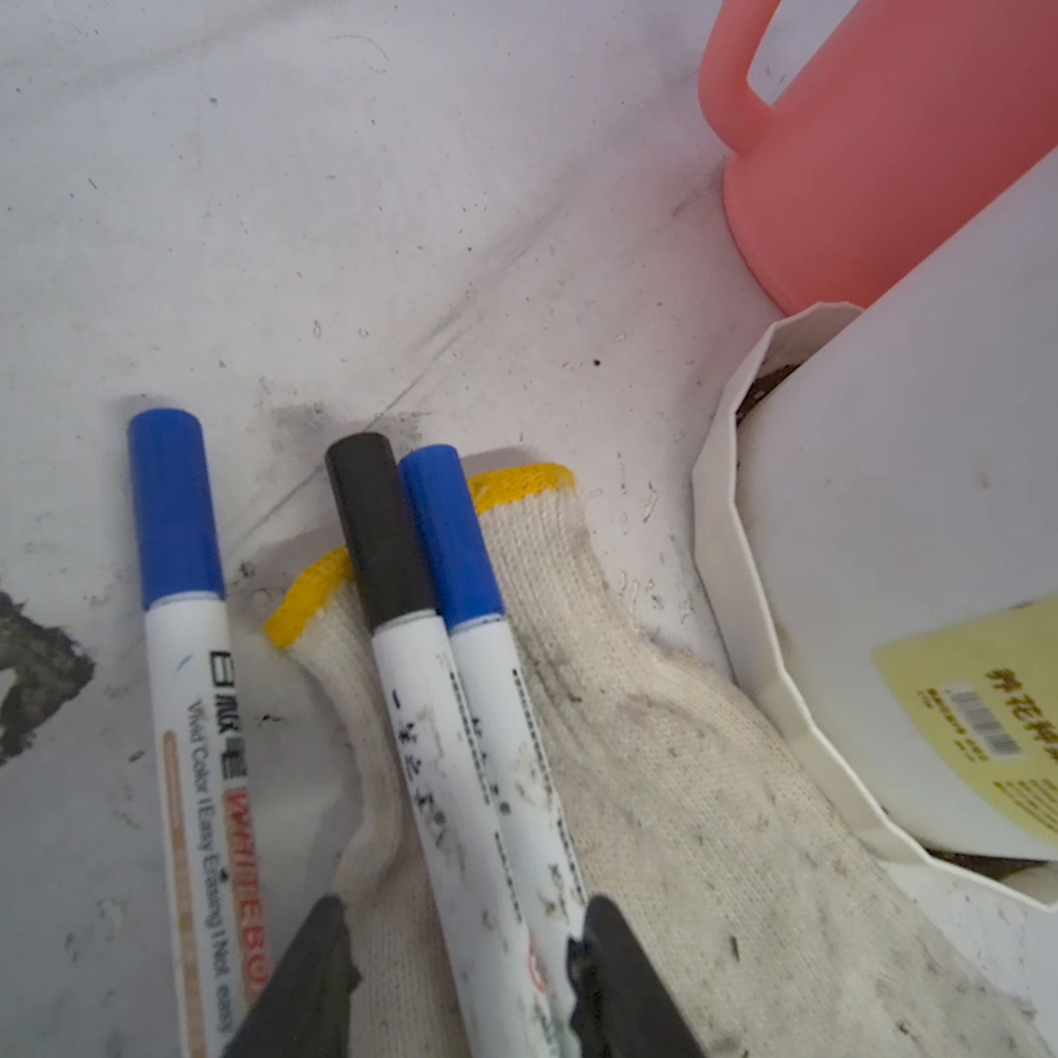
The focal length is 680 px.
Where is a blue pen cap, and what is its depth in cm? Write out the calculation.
Location: (172, 508)
Endpoints: (165, 408), (183, 594)
Size in the image = sqrt((183 - 165)^2 + (594 - 408)^2) = 187 px
Physical size ≈ 3.4 cm
Distance from the camera = focal length * physical size / size in the image = 680 * 3.4 / 187 = 12.4 cm
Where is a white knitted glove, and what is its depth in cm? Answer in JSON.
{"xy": [728, 845], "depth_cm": 14.6}
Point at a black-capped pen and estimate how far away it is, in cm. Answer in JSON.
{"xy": [433, 792], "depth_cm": 11.4}
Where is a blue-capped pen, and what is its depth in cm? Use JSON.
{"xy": [524, 781], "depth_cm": 12.0}
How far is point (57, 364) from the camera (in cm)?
13.3
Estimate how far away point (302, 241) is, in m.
0.165
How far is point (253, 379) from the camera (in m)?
0.148
